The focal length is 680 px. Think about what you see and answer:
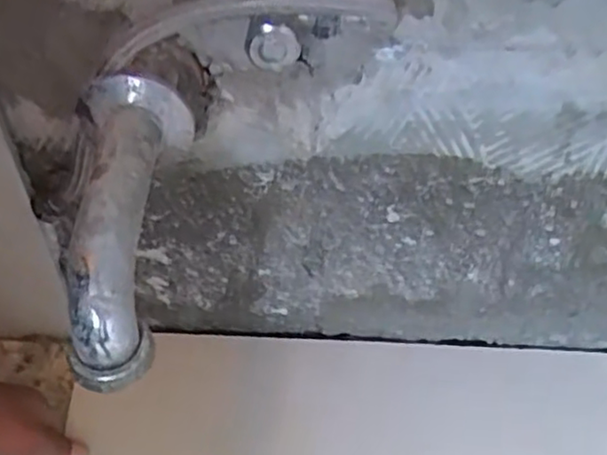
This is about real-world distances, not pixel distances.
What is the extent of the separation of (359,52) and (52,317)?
0.365 metres

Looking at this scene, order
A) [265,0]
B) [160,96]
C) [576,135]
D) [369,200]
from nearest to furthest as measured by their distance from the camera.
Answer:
[265,0]
[160,96]
[576,135]
[369,200]

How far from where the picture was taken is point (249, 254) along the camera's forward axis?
1.821 feet

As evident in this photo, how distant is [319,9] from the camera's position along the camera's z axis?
0.352 metres

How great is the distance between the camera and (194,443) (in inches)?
21.27

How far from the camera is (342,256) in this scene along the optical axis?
0.554m

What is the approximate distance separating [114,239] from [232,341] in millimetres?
304

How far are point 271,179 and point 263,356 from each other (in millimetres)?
168

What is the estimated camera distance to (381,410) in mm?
544

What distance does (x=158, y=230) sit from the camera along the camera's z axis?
53.9cm

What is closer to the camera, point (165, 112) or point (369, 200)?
point (165, 112)

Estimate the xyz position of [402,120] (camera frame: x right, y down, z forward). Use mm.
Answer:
(66, -72, 460)

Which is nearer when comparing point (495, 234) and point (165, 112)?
point (165, 112)

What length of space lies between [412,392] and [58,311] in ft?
1.034

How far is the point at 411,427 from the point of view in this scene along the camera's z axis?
0.534m

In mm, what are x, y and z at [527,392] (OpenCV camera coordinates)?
(182, 135, 551)

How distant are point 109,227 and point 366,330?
1.136 ft

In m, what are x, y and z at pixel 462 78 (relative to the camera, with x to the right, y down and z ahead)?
(0.100, -0.094, 0.434)

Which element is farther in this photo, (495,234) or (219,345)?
(219,345)

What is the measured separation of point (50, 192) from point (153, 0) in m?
0.189

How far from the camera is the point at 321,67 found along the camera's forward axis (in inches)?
17.33

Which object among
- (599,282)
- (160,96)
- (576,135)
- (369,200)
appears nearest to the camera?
(160,96)

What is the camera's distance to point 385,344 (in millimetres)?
617
